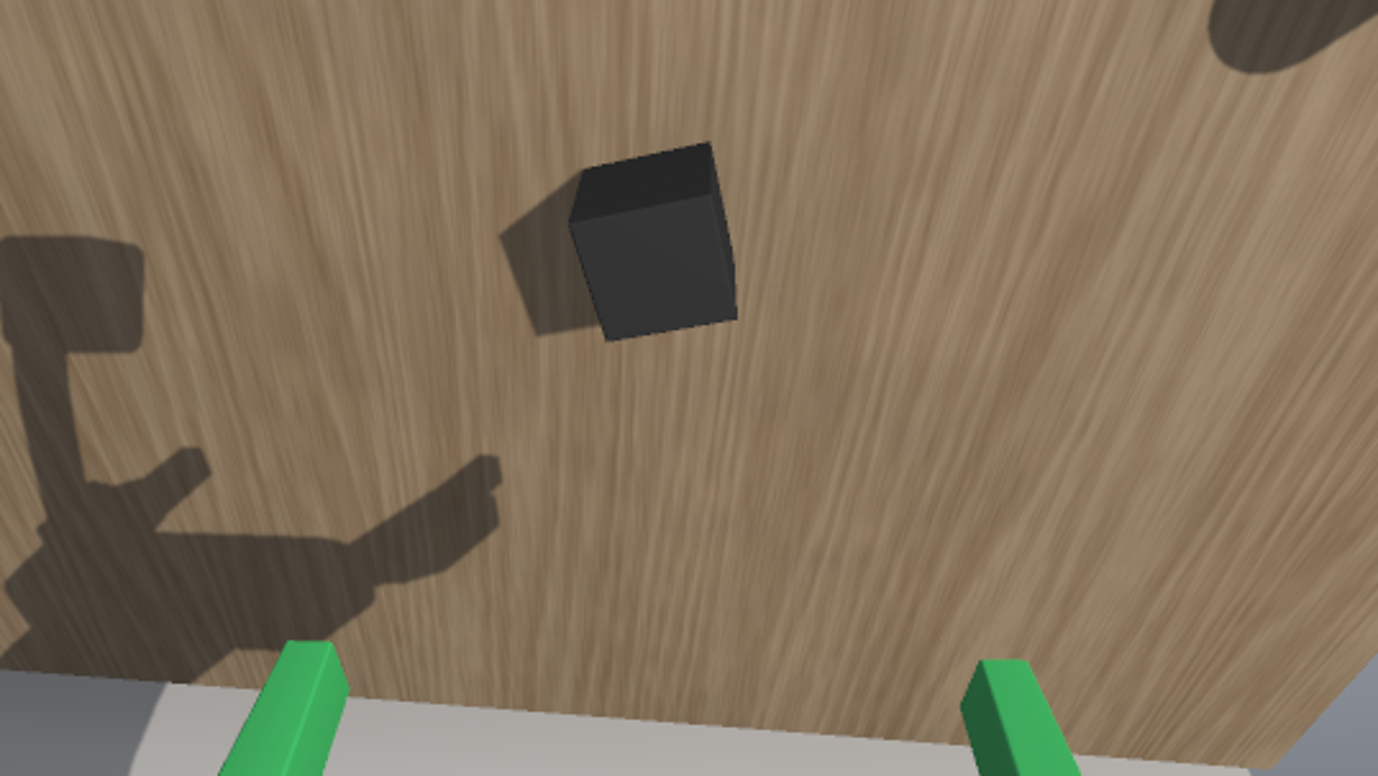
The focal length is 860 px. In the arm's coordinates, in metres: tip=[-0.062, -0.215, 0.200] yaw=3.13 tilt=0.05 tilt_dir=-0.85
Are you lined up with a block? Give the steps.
Block: pixel (654, 244)
Spot straight below the gripper: (674, 278)
Error right in the image ≈ -0.005 m
Error up in the image ≈ 0.010 m
Image right, in the arm's axes = (cos(yaw), sin(yaw)) = (cos(3.13), sin(3.13)) = (-1.000, 0.012)
Image up, in the arm's axes = (-sin(yaw), cos(yaw)) = (-0.012, -1.000)
Move = error right · image right + error up · image up = -0.005 · (-1.000, 0.012) + 0.010 · (-0.012, -1.000) = (0.005, -0.010) m
Goal = tip + move = (-0.062, -0.215) + (0.005, -0.010) = (-0.057, -0.225) m
Distance to move = √(0.005² + (-0.010)²) = 0.011 m
Lined up (within 0.02 m)? 0.011 < 0.02, so yes
